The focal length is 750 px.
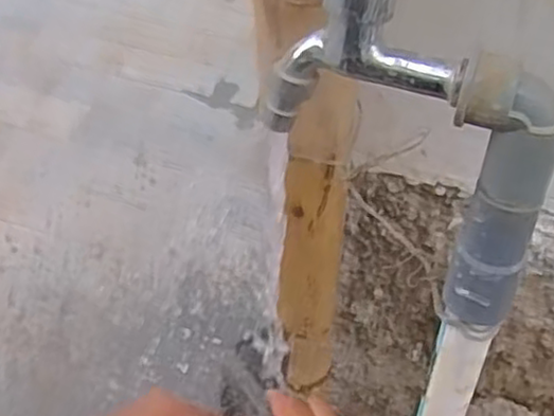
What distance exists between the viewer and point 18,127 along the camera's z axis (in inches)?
80.86

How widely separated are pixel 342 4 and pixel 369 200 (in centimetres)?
31.3

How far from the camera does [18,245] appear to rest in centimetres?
178.7

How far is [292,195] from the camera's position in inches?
19.67

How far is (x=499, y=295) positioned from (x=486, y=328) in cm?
2.3

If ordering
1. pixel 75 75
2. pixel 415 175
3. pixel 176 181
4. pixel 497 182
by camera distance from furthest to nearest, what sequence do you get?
pixel 75 75
pixel 176 181
pixel 415 175
pixel 497 182

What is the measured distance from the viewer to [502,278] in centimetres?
33.7

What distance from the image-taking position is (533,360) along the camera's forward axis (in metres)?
0.69

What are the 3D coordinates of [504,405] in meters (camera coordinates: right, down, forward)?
(0.229, 0.199, 0.757)

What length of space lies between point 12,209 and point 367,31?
5.618 ft

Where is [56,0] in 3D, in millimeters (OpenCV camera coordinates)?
(-724, -683, 2467)

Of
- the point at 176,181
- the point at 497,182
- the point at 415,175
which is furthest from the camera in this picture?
the point at 176,181

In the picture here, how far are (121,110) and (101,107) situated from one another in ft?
0.20

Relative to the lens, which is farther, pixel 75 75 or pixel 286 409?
pixel 75 75

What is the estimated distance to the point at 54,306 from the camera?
5.501 ft

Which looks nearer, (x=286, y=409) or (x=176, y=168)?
(x=286, y=409)

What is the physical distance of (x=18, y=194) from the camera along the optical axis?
1.90m

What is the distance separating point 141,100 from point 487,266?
1.97 meters

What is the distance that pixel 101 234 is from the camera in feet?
6.08

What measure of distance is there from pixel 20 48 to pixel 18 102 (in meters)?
0.26

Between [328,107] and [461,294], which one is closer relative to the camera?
[461,294]

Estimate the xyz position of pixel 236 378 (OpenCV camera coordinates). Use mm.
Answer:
(-26, 110, 491)

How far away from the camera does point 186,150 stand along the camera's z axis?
6.873ft
